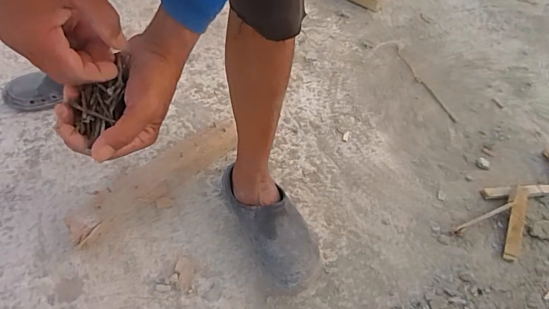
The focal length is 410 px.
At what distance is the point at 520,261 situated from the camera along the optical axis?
29.15 inches

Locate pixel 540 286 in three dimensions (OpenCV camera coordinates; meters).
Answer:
(0.469, 0.233, 0.714)

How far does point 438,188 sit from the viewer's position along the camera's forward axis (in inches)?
32.44

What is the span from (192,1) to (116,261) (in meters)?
0.514

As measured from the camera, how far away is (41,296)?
669 millimetres

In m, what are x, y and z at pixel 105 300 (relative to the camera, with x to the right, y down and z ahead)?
(-0.281, 0.242, 0.672)

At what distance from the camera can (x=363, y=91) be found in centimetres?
97.5

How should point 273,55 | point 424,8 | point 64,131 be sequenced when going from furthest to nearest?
point 424,8
point 273,55
point 64,131

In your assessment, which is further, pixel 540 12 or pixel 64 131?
pixel 540 12

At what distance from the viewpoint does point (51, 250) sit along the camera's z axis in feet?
2.352

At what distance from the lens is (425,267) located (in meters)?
0.727

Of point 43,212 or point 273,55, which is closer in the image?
point 273,55

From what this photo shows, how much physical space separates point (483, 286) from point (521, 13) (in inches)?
35.18

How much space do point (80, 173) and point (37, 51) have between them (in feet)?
1.808

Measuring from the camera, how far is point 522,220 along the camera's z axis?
0.772m

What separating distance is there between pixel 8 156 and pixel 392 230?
30.77 inches

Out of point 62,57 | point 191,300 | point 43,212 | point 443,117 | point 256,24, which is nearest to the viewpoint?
point 62,57

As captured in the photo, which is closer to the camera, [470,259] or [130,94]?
[130,94]

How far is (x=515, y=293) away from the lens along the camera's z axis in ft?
2.312

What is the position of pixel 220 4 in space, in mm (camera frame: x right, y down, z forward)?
(-51, -141, 381)

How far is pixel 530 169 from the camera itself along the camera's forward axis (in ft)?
2.856

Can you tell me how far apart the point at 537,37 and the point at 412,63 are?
41.1 cm

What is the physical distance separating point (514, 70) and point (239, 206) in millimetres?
839
